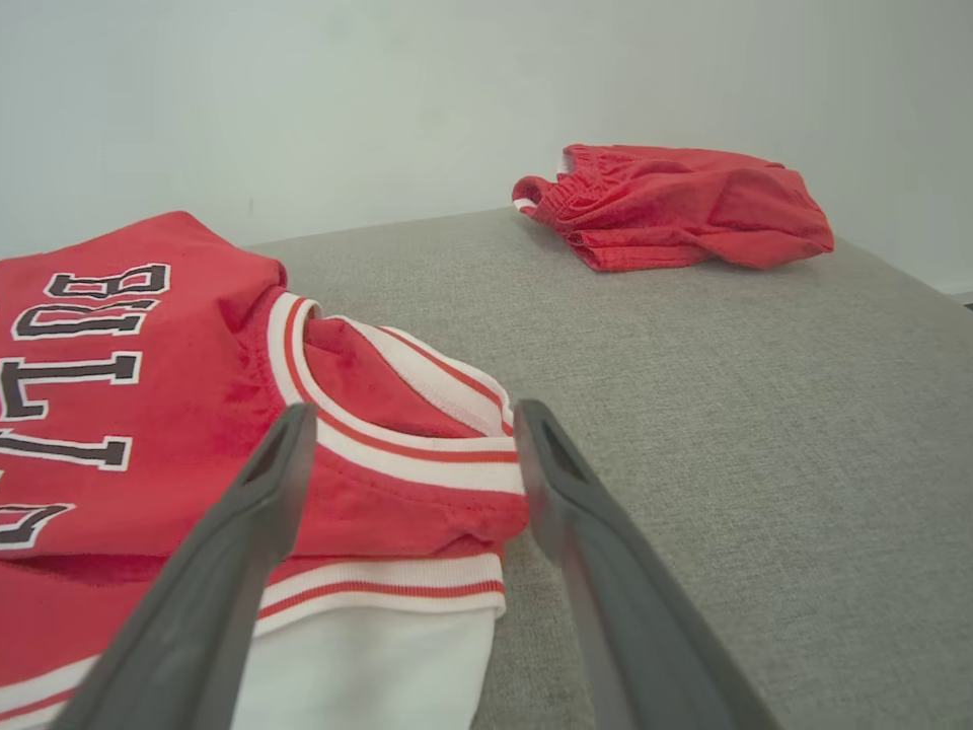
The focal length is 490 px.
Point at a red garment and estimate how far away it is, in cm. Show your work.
Location: (650, 206)
Endpoints: (516, 206), (822, 212)
Apparent size = √((822 - 516)² + (212 - 206)²) = 306 px
Actual size ≈ 19.0 cm
Depth = focal length × actual size / apparent size = 490 × 19.0 / 306 = 30.4 cm
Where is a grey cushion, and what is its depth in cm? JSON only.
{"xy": [825, 432], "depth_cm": 18.9}
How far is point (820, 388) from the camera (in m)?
0.21
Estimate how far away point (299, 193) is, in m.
0.56
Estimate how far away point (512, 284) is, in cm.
29.5
